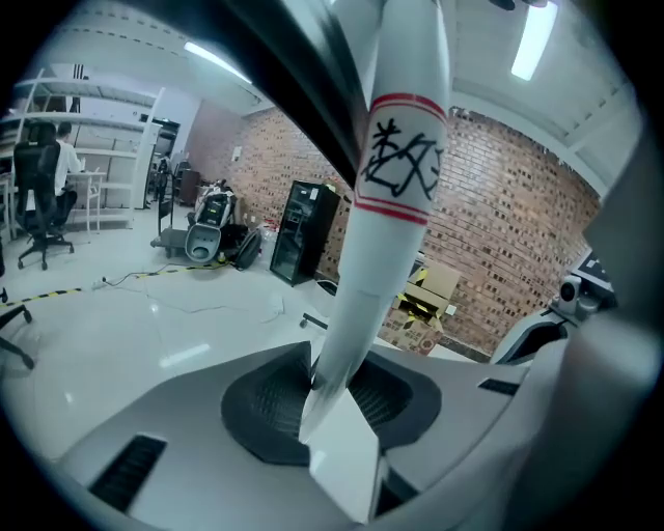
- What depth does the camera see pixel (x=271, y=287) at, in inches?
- Depth: 56.7 inches.
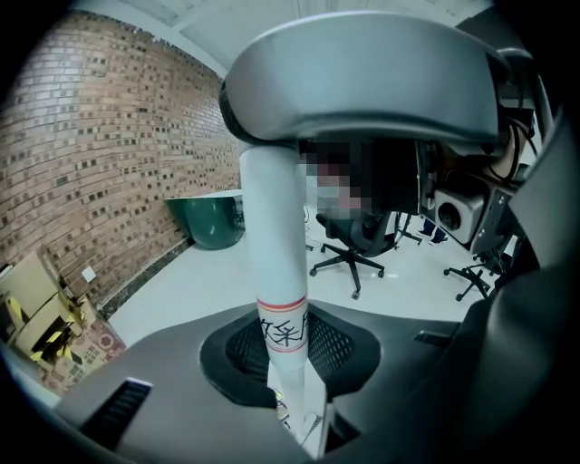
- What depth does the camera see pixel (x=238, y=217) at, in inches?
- Depth: 59.7 inches.
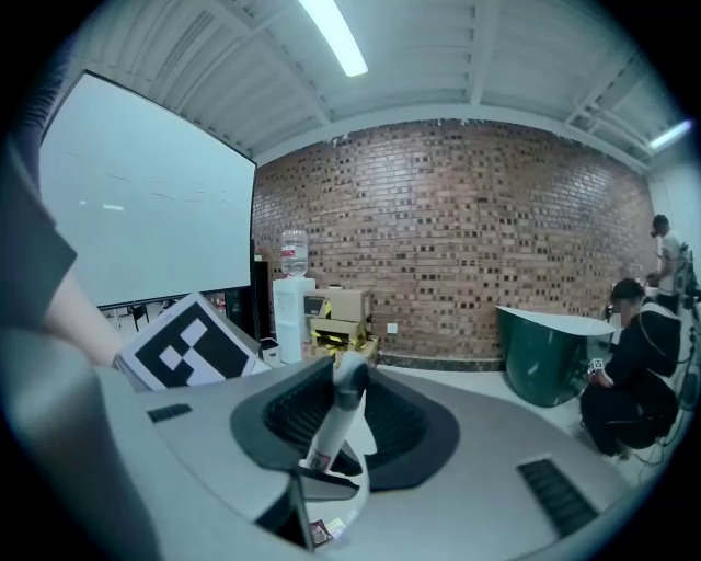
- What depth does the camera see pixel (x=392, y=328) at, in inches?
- Depth: 57.7 inches.
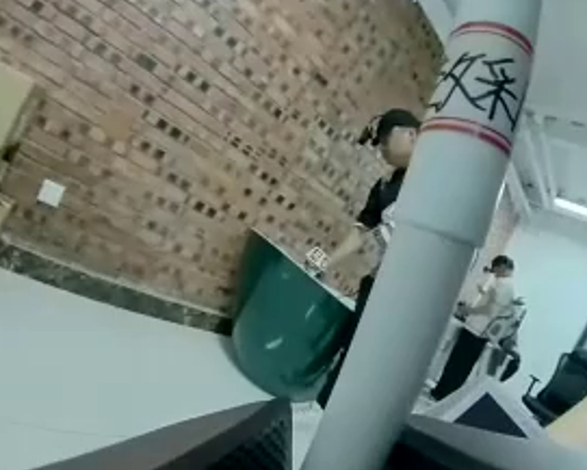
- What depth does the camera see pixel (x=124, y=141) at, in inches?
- Depth: 51.5 inches.
